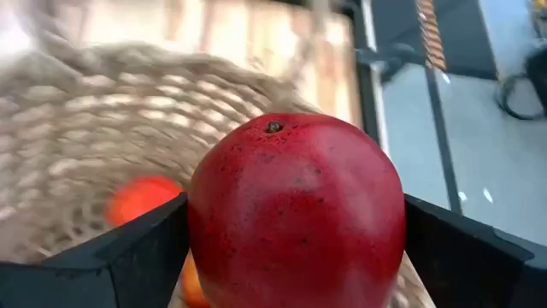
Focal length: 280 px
<question>Which is further off, the red apple at (294, 205) or the point at (170, 19)? Tell me briefly.</question>
<answer>The point at (170, 19), it's more distant.</answer>
<question>What's the straight distance from the point at (461, 273) over to the red apple at (294, 205) (inches)? Tell me briefly.</question>
<answer>The distance is about 1.9 inches.</answer>
<question>Work out how far the point at (222, 160) is from the point at (232, 15). Use inches. Tell me briefly.</question>
<answer>That's roughly 15.8 inches.</answer>
<question>depth from camera for the point at (232, 15)
Use inches. Tell me briefly.</question>
<answer>The depth is 16.6 inches.</answer>
